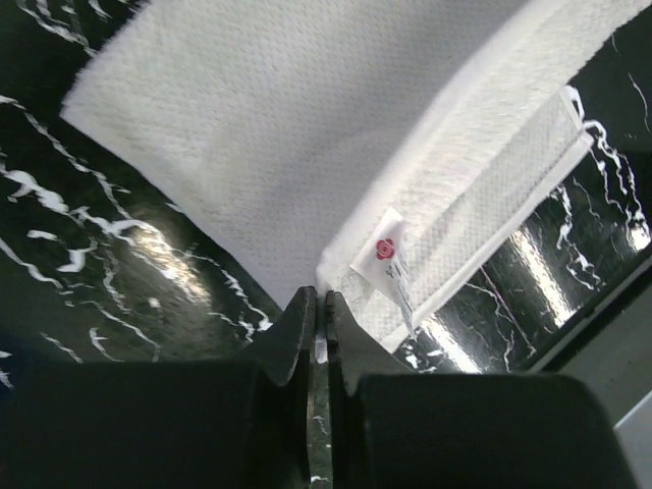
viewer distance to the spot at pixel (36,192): 20.3cm
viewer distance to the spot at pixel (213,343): 25.6cm
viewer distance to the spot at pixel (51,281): 21.7cm
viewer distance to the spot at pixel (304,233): 25.1cm
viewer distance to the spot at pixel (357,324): 10.6cm
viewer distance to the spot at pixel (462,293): 30.5cm
